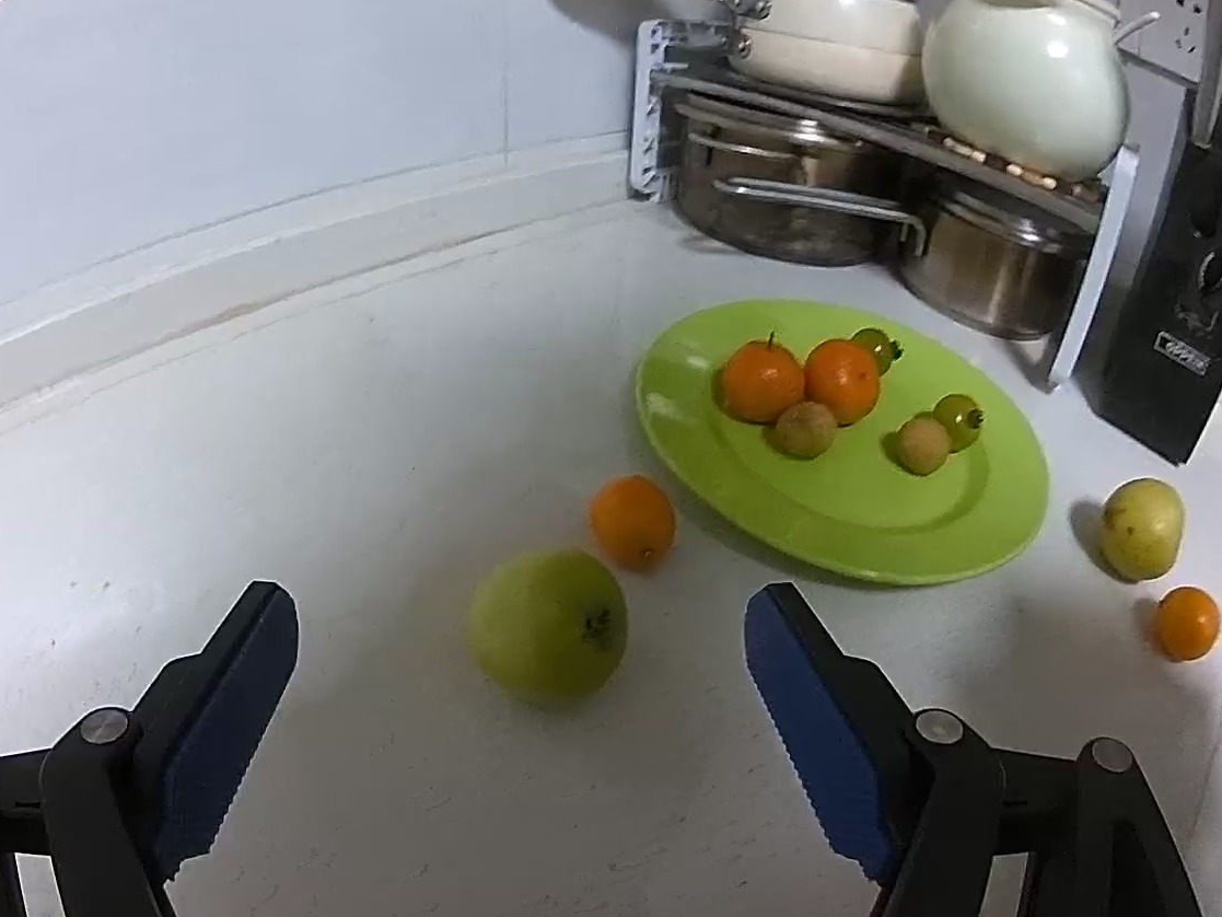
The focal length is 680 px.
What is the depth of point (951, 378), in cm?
33.5
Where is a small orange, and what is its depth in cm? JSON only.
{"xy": [633, 520], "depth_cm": 24.3}
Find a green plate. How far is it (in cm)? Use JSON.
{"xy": [945, 523], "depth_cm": 25.4}
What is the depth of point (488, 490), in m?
0.292
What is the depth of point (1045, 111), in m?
0.281
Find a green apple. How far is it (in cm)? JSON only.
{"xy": [548, 627], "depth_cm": 18.5}
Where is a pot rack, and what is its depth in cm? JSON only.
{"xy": [954, 150], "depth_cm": 34.8}
